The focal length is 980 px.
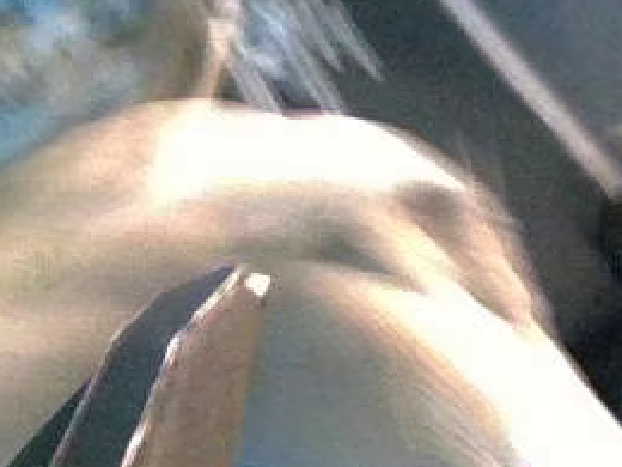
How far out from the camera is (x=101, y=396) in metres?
0.085

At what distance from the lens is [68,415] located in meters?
0.085

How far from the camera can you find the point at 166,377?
0.281 ft

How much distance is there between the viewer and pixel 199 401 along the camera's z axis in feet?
0.301

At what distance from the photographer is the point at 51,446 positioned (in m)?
0.082

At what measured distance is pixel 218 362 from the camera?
98mm
